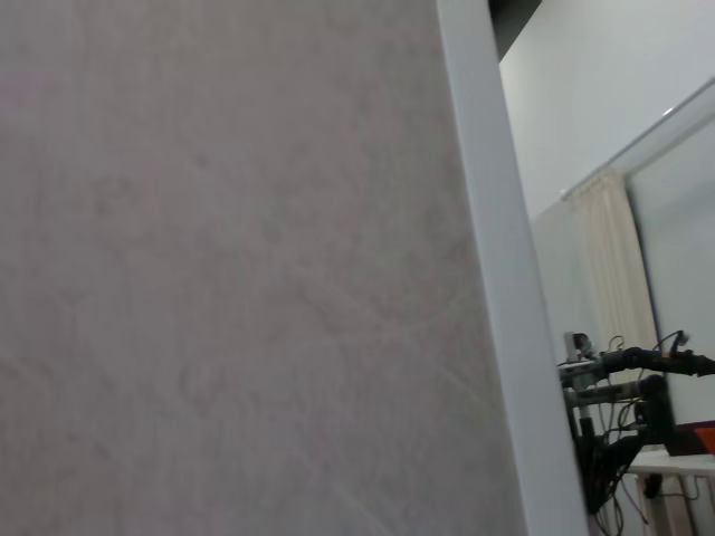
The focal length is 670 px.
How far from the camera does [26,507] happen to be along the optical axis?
567mm

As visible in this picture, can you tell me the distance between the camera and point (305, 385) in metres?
0.624

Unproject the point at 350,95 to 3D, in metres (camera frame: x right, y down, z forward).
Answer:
(-0.015, -0.177, 0.690)

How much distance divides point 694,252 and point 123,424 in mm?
2156

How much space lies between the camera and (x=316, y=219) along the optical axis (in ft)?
2.158

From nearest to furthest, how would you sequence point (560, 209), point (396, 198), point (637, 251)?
point (396, 198) < point (637, 251) < point (560, 209)

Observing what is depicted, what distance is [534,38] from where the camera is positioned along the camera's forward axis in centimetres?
338.1

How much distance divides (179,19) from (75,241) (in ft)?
0.801

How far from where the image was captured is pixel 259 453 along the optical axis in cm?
60.6

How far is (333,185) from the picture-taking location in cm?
66.7

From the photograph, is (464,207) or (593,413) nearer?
(464,207)

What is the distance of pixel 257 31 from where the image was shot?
0.689 m

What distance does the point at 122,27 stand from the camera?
26.29 inches

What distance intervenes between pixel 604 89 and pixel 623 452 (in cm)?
164.2

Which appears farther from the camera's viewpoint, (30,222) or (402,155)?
(402,155)

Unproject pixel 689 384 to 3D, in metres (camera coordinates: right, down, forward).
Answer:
(1.172, 0.417, 2.464)

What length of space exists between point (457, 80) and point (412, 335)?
0.269m

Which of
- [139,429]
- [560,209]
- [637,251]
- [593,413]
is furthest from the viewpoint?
[560,209]

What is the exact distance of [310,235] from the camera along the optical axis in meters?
0.654

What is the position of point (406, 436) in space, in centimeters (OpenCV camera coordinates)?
(3.8, 15.5, 62.9)

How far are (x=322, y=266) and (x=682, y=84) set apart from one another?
2.115 meters

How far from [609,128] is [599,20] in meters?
0.490

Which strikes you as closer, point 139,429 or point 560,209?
point 139,429
